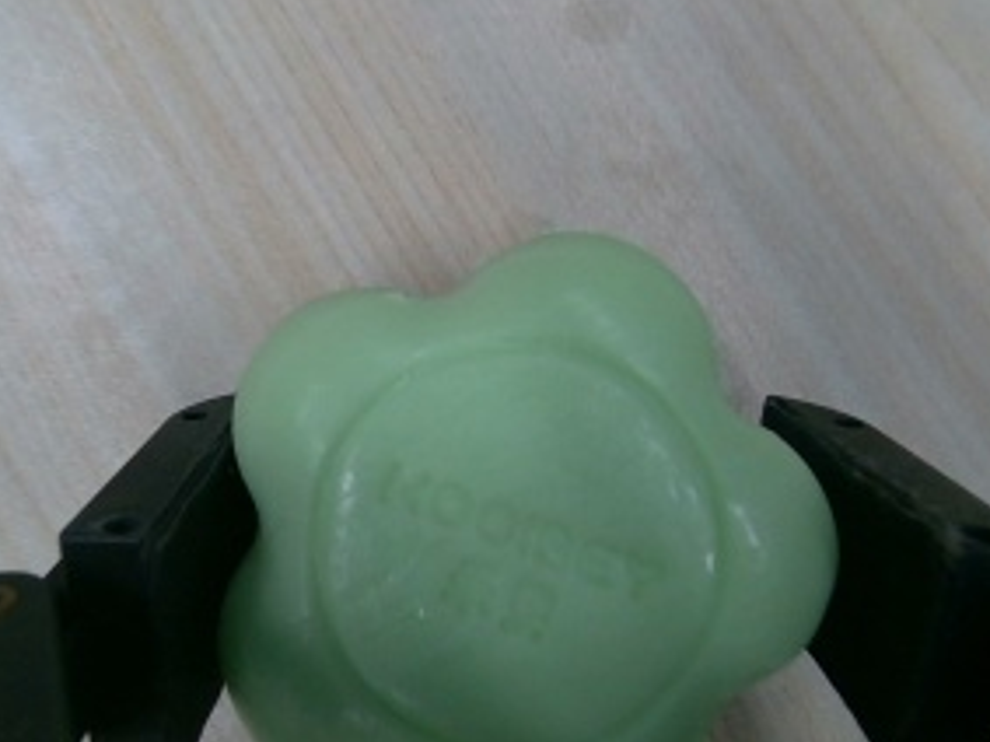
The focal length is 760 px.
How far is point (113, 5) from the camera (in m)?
0.102
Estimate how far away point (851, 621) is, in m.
0.077
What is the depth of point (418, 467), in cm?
6.6
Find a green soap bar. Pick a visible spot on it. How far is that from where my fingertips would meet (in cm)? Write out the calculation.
Where the fingertips would meet: pixel (492, 443), depth ~ 11.2 cm
Green soap bar: pixel (540, 568), depth ~ 6.5 cm
Forward = object depth - fingertip depth = 6.5 - 11.2 = -4.7 cm
Right of the fingertips ~ 0.0 cm
Down from the fingertips ~ 0.7 cm
Total distance = sqrt(forward**2 + right**2 + down**2) = sqrt((-4.7)**2 + 0.0**2 + 0.7**2) = 4.8 cm
